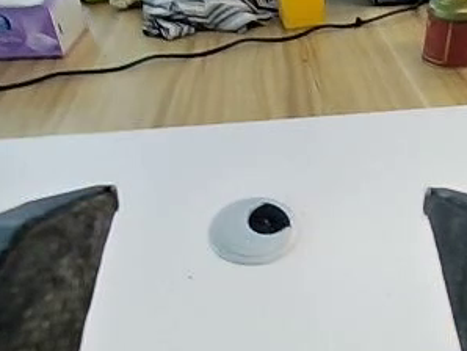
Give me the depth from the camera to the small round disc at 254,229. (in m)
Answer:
0.315 m
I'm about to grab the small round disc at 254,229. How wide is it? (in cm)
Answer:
5.5 cm
